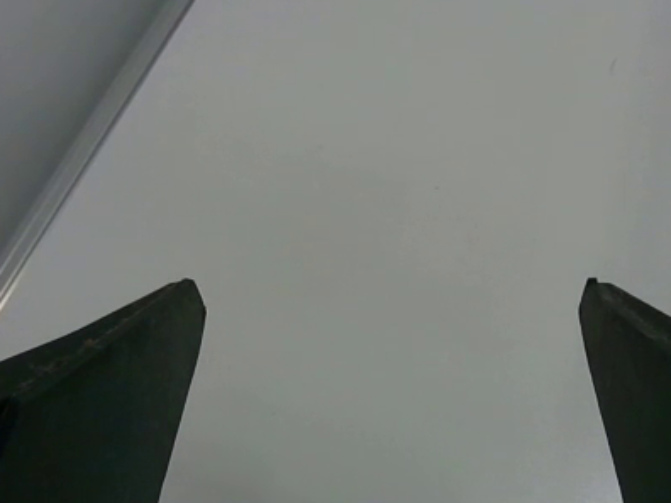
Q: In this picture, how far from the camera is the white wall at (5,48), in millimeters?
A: That's 537 millimeters.
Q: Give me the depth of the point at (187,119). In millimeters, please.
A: It's 507 millimeters away.
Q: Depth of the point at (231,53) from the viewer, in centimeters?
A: Approximately 52.7 centimeters.
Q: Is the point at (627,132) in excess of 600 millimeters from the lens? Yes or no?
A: no
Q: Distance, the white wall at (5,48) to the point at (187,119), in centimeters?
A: About 15.8 centimeters apart.
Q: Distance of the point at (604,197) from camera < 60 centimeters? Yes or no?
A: yes
